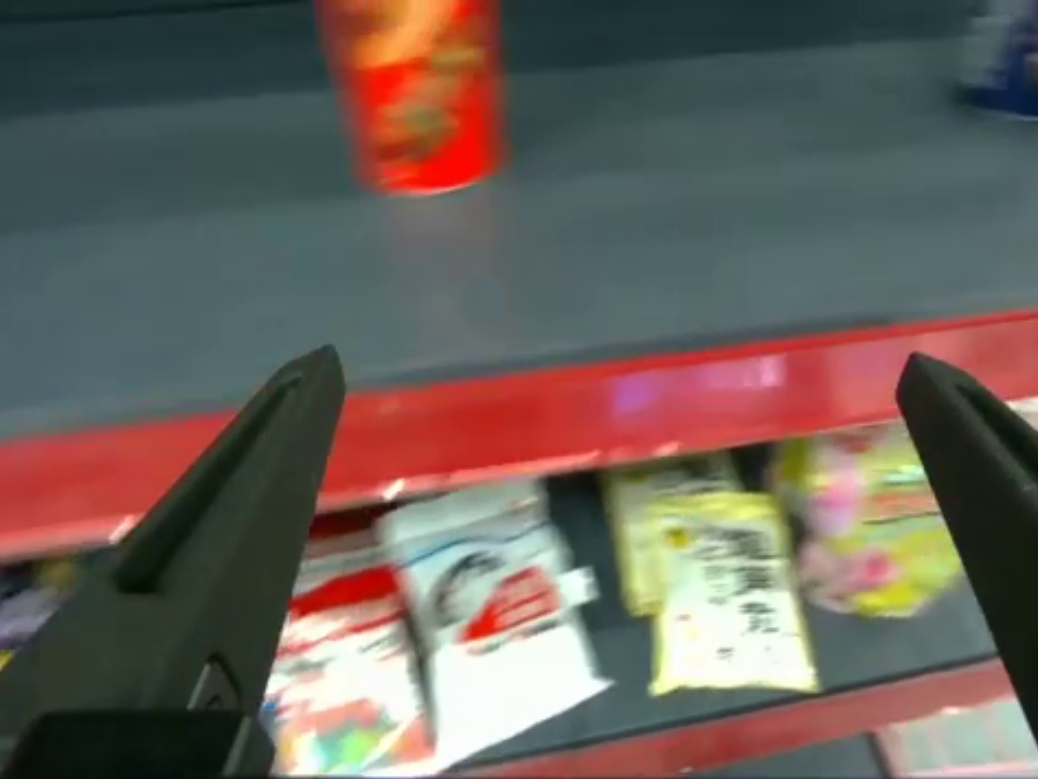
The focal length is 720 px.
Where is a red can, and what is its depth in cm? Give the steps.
Location: (415, 95)
Edges: (343, 96), (499, 96)
Size in the image = 499 − 343 = 156 px
Actual size ≈ 7.5 cm
Distance = focal length × actual size ÷ size in the image = 720 × 7.5 ÷ 156 = 34.6 cm
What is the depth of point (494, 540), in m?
0.646
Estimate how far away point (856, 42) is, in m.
0.515
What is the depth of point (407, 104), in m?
0.333
